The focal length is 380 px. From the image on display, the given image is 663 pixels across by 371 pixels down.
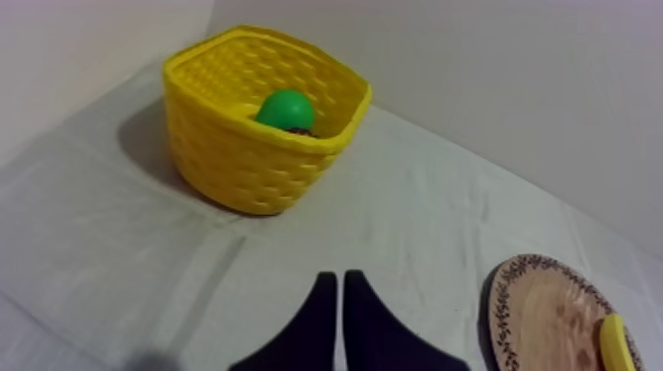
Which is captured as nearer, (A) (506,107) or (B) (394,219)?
(B) (394,219)

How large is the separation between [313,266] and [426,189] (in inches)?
9.15

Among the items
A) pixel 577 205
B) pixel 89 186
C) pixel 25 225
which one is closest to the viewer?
pixel 25 225

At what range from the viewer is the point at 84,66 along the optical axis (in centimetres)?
36.6

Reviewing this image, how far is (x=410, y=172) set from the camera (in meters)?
0.53

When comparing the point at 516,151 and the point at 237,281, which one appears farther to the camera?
the point at 516,151

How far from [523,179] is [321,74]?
0.43 meters

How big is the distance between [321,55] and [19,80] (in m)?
0.36

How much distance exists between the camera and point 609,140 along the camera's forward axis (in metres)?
0.59

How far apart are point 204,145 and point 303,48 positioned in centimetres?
23.0

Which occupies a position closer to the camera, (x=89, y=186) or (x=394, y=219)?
(x=89, y=186)

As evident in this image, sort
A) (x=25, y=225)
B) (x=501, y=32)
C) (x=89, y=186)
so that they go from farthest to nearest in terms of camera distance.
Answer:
(x=501, y=32)
(x=89, y=186)
(x=25, y=225)

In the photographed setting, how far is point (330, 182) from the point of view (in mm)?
449

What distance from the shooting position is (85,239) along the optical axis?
26.6cm

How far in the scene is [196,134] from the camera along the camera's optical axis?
29.5 cm

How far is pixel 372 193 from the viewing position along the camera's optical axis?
0.46 m

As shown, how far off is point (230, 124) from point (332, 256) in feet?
0.52

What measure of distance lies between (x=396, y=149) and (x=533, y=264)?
0.858 ft

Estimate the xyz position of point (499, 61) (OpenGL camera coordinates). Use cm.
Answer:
(28.6, 21.6, -57.7)

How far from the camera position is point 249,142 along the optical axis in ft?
0.94

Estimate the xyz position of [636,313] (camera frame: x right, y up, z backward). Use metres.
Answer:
(0.476, -0.194, -0.429)

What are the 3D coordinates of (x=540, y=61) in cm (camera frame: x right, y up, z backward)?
(35.8, 21.8, -55.7)

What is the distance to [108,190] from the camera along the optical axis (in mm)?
313
